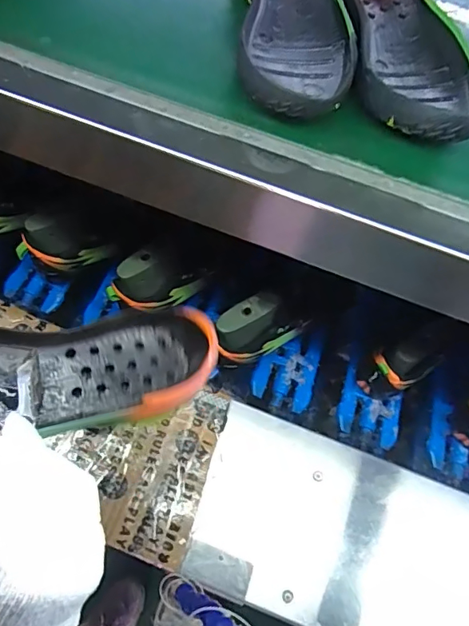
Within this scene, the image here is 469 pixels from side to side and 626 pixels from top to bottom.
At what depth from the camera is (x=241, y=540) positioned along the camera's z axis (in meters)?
0.64

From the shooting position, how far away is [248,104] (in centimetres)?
43.4

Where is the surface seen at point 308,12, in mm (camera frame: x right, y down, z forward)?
(68, -283, 475)

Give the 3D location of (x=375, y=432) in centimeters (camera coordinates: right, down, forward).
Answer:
(20.8, 18.2, 76.4)

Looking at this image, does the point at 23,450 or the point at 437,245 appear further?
the point at 437,245

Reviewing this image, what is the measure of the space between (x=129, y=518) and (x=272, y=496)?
0.19 m

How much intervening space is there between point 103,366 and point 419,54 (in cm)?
40.2

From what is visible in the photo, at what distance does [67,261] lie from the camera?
727 millimetres

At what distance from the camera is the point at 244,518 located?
65.0cm

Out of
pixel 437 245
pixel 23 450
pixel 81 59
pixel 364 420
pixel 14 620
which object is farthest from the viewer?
pixel 364 420

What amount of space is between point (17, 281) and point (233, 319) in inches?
14.53

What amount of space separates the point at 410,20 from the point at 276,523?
0.59 meters

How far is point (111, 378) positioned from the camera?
379mm

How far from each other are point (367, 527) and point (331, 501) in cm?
5.2

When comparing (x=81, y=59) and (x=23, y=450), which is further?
(x=81, y=59)

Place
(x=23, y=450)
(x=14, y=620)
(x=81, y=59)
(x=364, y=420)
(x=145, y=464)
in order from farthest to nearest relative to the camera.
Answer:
1. (x=364, y=420)
2. (x=145, y=464)
3. (x=81, y=59)
4. (x=23, y=450)
5. (x=14, y=620)

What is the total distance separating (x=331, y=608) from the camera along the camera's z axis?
0.61 m

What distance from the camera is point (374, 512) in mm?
672

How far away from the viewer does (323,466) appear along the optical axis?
0.69 m

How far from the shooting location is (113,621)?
1099mm

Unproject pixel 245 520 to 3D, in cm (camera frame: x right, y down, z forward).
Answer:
(1.2, 27.5, 64.9)

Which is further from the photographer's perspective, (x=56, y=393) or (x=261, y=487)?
(x=261, y=487)

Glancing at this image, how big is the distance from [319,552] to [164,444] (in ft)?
0.79
